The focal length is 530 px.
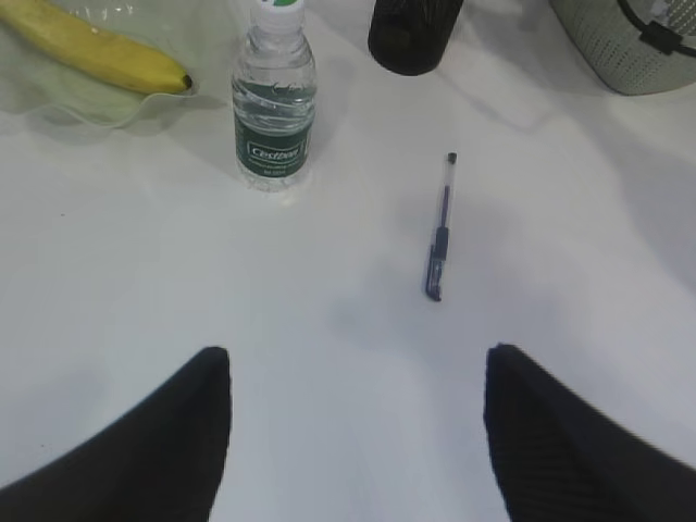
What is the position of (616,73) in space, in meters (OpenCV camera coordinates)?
(0.277, -0.175, 0.558)

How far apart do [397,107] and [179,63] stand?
0.678ft

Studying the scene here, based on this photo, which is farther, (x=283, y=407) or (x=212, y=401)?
(x=283, y=407)

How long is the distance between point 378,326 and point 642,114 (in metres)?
0.379

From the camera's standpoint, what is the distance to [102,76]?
1.510ft

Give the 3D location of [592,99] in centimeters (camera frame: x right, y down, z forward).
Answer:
(25.5, -15.0, 56.5)

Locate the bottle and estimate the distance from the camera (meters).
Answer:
(272,109), 0.367 meters

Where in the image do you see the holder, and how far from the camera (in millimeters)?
(414, 26), 499 millimeters

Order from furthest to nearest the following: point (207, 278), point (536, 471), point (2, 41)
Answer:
point (2, 41) > point (207, 278) > point (536, 471)

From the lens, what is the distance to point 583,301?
44.9cm

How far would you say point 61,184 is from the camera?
0.427 m

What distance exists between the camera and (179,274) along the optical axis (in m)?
0.406

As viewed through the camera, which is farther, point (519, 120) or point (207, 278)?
point (519, 120)

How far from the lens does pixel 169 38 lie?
0.507 m

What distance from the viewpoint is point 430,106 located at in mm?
527

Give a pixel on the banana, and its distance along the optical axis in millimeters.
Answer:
(94, 48), 450 millimeters

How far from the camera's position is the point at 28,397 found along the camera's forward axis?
1.154 feet

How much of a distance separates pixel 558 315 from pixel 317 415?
21.3cm

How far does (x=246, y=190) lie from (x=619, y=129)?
382mm

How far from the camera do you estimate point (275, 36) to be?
1.067 feet
